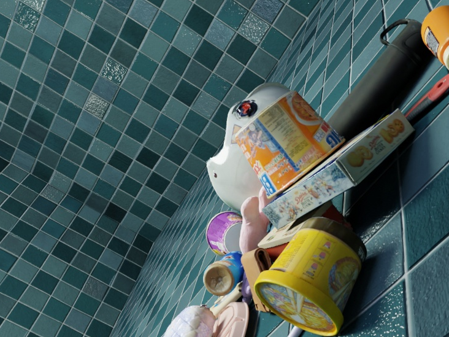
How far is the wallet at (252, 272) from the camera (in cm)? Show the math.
Edges: (251, 250), (269, 311)
Physical size ≈ 10.7 cm
Apparent size = sqrt((269 - 251)^2 + (311 - 250)^2) = 64 px
Focal length ≈ 560 px
Depth = focal length * physical size / apparent size = 560 * 10.7 / 64 = 93.6 cm
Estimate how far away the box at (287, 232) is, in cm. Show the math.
Edges: (258, 247), (340, 212)
Physical size ≈ 13.9 cm
Apparent size = sqrt((340 - 258)^2 + (247 - 212)^2) = 89 px
Depth = focal length * physical size / apparent size = 560 * 13.9 / 89 = 87.5 cm
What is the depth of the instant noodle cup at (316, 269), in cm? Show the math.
Edges: (340, 223), (290, 323)
Physical size ≈ 14.3 cm
Apparent size = sqrt((340 - 290)^2 + (323 - 223)^2) = 112 px
Depth = focal length * physical size / apparent size = 560 * 14.3 / 112 = 71.5 cm
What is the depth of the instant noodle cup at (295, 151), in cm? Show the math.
Edges: (265, 194), (340, 136)
Physical size ≈ 14.8 cm
Apparent size = sqrt((340 - 265)^2 + (194 - 136)^2) = 95 px
Depth = focal length * physical size / apparent size = 560 * 14.8 / 95 = 87.2 cm
